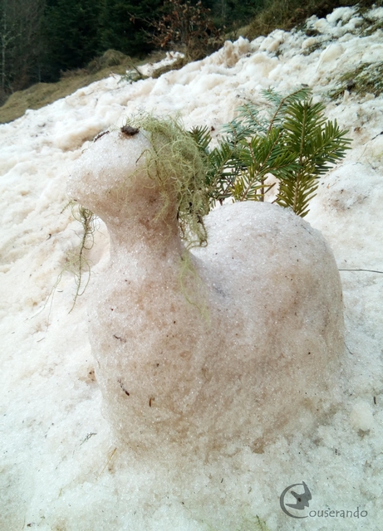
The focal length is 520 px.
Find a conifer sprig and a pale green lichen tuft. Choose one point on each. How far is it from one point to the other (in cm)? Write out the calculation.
Conifer sprig: pixel (273, 151), depth ≈ 54.0 cm
Pale green lichen tuft: pixel (177, 172), depth ≈ 39.1 cm
Offset across the image ≈ 10.7 cm
Depth offset = 54.0 − 39.1 = 14.9 cm
Straight-line distance = √(offset across the image² + depth offset²) = √(10.7² + 14.9²) = 18.3 cm
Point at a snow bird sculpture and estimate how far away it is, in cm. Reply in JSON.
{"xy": [203, 303], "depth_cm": 42.8}
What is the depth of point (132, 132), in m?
0.392
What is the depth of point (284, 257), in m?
0.471
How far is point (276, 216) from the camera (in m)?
0.505
